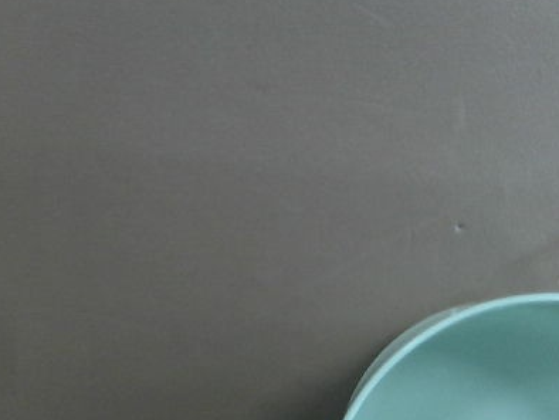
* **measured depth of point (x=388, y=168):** 21.1 cm.
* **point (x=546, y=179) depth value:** 21.2 cm.
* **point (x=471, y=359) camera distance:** 20.7 cm.
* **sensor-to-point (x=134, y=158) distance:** 20.9 cm.
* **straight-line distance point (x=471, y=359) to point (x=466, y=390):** 1.1 cm.
